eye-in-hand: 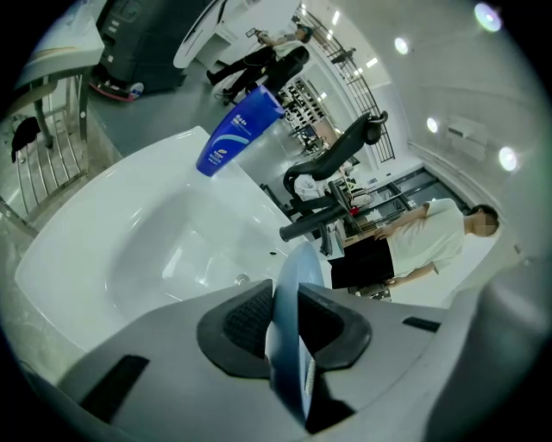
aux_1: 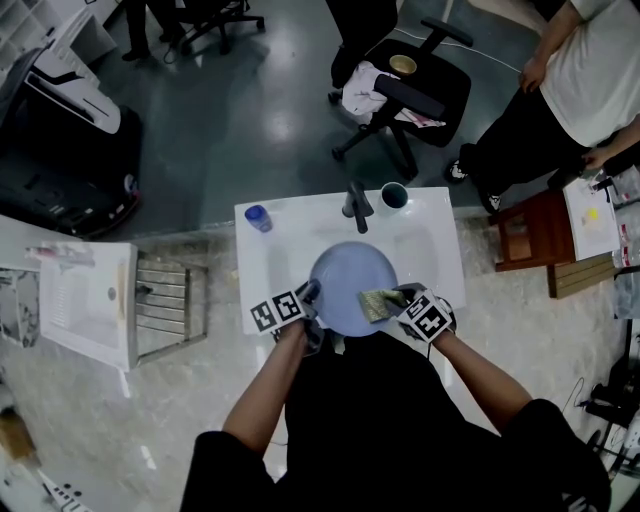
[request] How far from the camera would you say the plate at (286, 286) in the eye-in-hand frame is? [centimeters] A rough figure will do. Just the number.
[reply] 10
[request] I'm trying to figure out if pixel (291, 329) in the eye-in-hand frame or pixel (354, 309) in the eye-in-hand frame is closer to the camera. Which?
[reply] pixel (354, 309) in the eye-in-hand frame
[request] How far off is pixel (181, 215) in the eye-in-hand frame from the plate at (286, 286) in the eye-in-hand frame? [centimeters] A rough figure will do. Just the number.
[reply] 19
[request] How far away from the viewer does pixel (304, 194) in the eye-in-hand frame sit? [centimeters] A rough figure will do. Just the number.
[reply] 71
